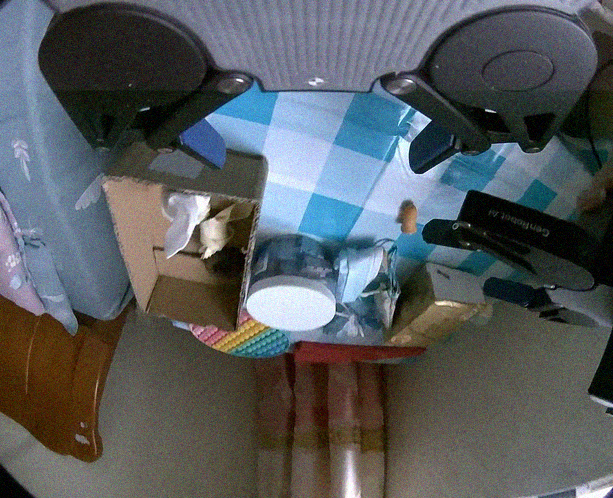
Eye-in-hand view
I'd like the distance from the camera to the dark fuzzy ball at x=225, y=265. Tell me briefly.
About 333 mm.

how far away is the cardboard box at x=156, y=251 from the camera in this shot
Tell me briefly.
About 335 mm from the camera.

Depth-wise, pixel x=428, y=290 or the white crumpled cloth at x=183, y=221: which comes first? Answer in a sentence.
It looks like the white crumpled cloth at x=183, y=221 is nearer.

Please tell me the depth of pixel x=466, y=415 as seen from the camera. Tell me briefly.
Looks like 407 mm.

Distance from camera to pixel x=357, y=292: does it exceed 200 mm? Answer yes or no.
yes

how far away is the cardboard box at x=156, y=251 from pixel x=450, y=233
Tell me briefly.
Around 341 mm.

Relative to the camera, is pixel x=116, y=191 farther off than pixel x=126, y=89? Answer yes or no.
yes

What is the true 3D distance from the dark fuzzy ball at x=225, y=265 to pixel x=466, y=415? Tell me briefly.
Estimated: 508 mm.

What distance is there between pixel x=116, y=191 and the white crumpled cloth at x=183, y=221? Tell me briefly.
Roughly 77 mm in a straight line.

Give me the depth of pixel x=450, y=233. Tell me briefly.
Depth: 175 mm.

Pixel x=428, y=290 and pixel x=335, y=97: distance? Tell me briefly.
About 245 mm apart.

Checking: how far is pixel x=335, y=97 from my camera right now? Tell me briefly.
207 mm or so.

